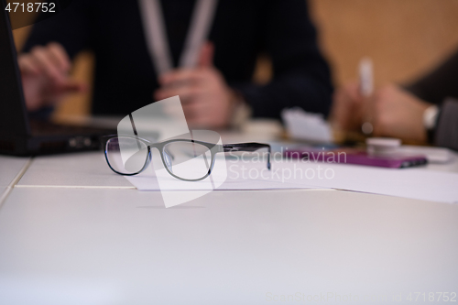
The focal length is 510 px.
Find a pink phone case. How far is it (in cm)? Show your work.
Location: (355, 157)
Endpoints: (284, 153), (427, 162)
Size in pixels = √((427 - 284)² + (162 - 153)²) = 143 px
Actual size ≈ 15.6 cm
Depth = focal length × actual size / size in pixels = 510 × 15.6 / 143 = 55.6 cm
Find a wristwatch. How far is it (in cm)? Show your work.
Location: (430, 121)
Endpoints: (430, 142), (431, 105)
Size in pixels = √((431 - 430)² + (142 - 105)²) = 37 px
Actual size ≈ 5.6 cm
Depth = focal length × actual size / size in pixels = 510 × 5.6 / 37 = 77.2 cm
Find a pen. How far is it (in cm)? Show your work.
Location: (366, 90)
Endpoints: (365, 57), (367, 134)
Size in pixels = √((367 - 365)² + (134 - 57)²) = 77 px
Actual size ≈ 12.6 cm
Depth = focal length × actual size / size in pixels = 510 × 12.6 / 77 = 83.5 cm
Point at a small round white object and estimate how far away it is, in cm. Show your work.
Location: (382, 146)
Endpoints: (367, 146), (400, 145)
Size in pixels = √((400 - 367)² + (146 - 145)²) = 33 px
Actual size ≈ 3.7 cm
Depth = focal length × actual size / size in pixels = 510 × 3.7 / 33 = 57.2 cm
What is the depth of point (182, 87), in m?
0.914
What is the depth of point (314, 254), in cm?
34.8
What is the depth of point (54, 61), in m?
0.783
